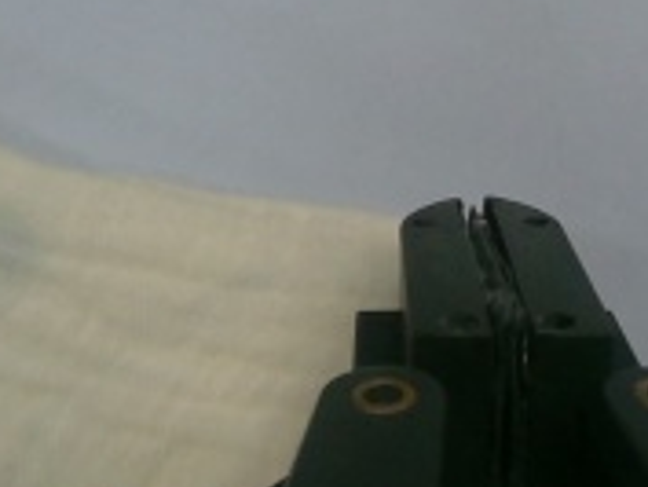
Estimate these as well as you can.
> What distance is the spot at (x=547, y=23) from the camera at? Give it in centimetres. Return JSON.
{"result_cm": 14.0}
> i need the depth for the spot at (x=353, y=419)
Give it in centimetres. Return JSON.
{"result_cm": 6.9}
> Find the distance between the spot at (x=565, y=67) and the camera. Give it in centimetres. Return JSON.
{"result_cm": 13.5}
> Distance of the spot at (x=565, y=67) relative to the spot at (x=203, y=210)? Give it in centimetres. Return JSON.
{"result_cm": 6.7}
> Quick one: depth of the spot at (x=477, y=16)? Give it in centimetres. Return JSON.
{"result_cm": 14.3}
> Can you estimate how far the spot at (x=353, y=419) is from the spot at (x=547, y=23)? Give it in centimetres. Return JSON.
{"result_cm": 9.8}
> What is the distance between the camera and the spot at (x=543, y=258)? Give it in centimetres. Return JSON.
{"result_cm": 8.6}
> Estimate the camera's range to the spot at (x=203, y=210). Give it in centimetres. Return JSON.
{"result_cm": 13.1}
